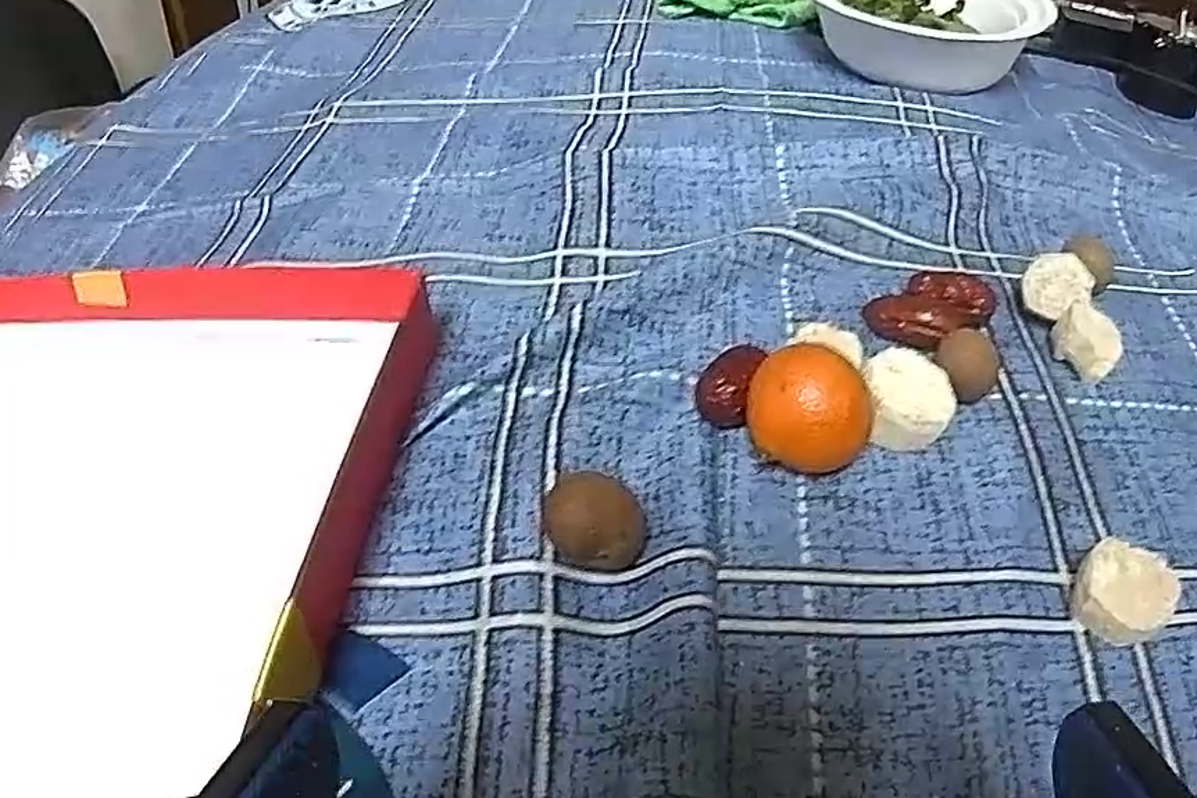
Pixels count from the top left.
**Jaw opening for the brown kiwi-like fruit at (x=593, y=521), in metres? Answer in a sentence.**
The brown kiwi-like fruit at (x=593, y=521) is roughly 0.025 metres across.

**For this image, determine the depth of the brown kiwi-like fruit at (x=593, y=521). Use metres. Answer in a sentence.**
Measured from the camera, the brown kiwi-like fruit at (x=593, y=521) is 0.197 metres away.

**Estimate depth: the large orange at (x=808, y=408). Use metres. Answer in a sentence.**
Along the camera's viewing axis, the large orange at (x=808, y=408) is 0.215 metres out.

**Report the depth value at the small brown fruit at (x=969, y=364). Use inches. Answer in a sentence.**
From the lens, the small brown fruit at (x=969, y=364) is about 9.6 inches away.

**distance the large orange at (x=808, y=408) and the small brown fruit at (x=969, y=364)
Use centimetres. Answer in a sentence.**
Measured point to point, the large orange at (x=808, y=408) and the small brown fruit at (x=969, y=364) are 6.2 centimetres apart.

